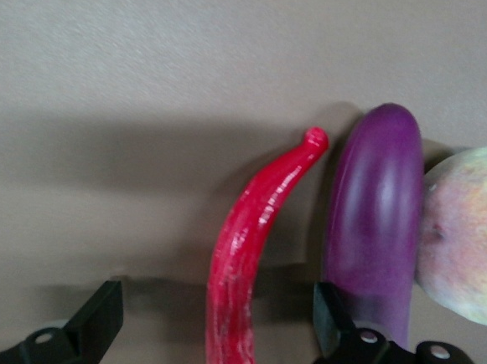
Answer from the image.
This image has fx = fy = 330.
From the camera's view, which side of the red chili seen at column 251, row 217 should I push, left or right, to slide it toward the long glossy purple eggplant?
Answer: left
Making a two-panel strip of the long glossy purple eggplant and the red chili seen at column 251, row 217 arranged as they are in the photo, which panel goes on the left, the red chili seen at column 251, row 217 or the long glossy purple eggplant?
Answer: the red chili
